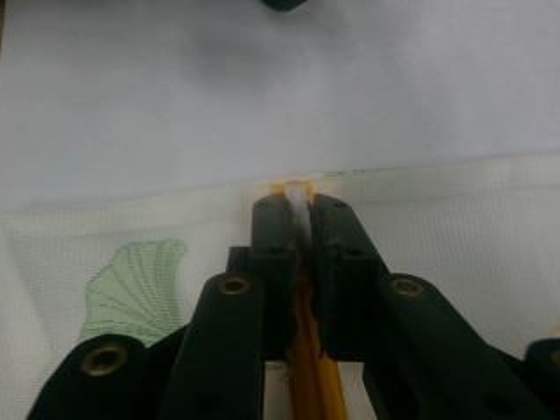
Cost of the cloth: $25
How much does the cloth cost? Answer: The cloth costs $25.
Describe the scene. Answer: A black two-fingered gripper reaches over a whitish mesh-like cloth with a green leaf-like print. An orange-yellow strip with something whitish at its end lies between the fingers. Beyond the cloth is a plain pale surface.
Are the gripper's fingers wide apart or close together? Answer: Close together
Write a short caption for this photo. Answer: A black robotic gripper works over a pale printed cloth.
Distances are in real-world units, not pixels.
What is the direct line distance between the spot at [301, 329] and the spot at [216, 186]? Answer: 2.2 inches
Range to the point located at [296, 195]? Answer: 4.2 inches
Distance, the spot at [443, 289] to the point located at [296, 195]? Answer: 1.9 inches
